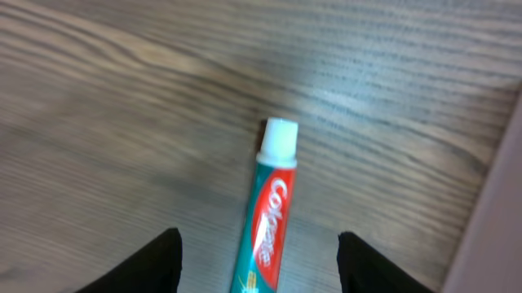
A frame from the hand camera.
Question: In a straight line, how far is the toothpaste tube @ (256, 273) from the fingertips? Roughly is fine. Say it as you would aloud.
Answer: two inches

